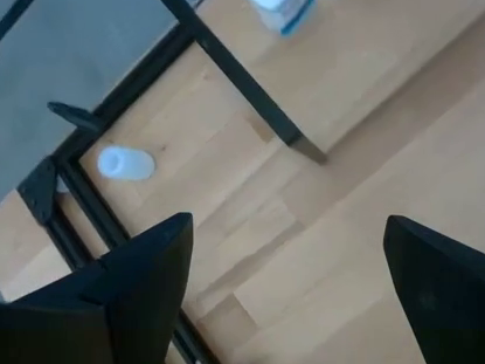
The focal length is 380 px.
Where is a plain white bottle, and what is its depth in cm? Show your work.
Position in the image: (124, 163)
Endpoints: (124, 180), (128, 147)
Size in pixels = √((128 - 124)² + (180 - 147)²) = 33 px
True size ≈ 3.4 cm
Depth = focal length × true size / size in pixels = 380 × 3.4 / 33 = 39.2 cm
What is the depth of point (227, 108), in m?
0.419
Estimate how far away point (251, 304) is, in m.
0.399
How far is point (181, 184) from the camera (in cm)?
43.0
